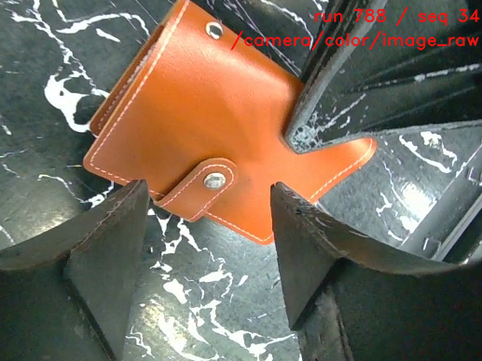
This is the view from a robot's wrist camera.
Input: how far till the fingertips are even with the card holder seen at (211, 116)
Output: 1.7 cm
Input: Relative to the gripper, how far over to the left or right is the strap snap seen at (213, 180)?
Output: right 0.2 cm
